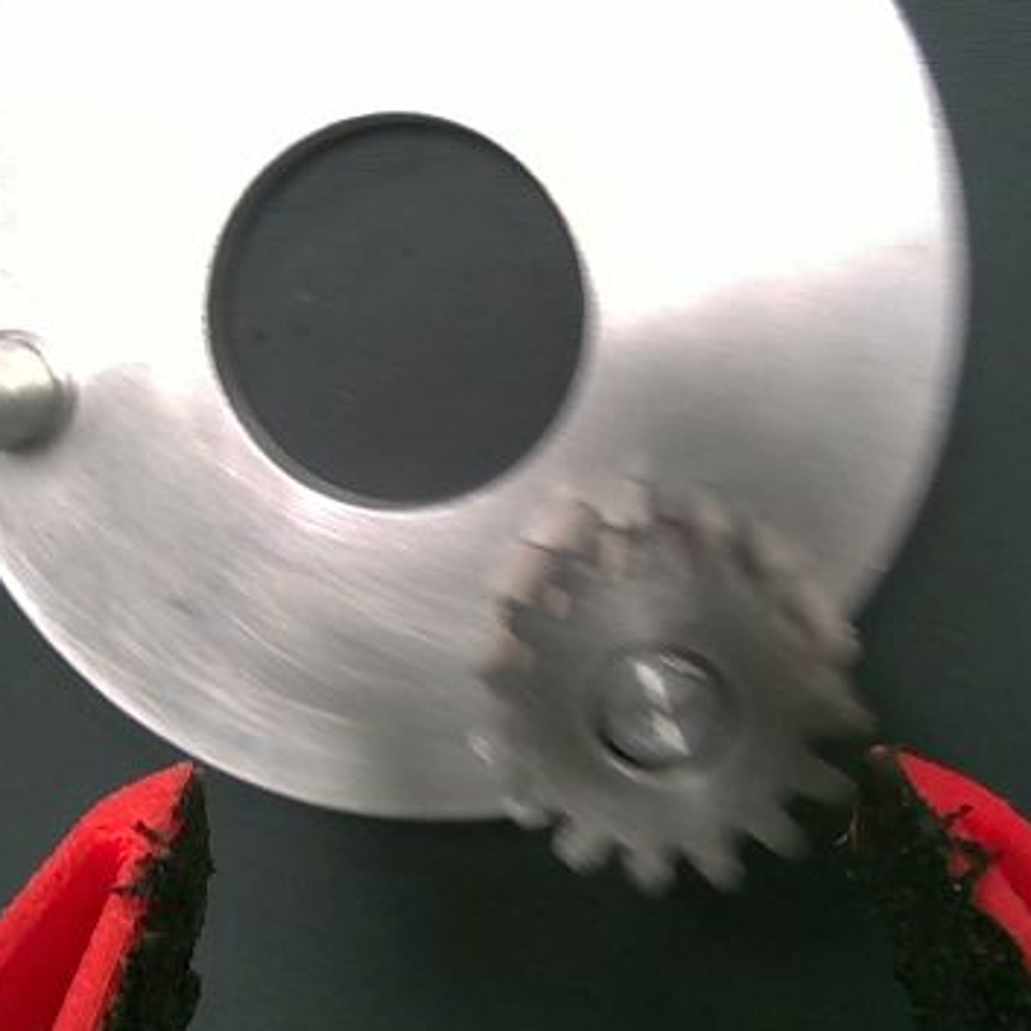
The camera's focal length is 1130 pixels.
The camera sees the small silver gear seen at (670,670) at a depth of 0.12 meters.
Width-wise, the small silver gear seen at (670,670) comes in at 0.03 meters.
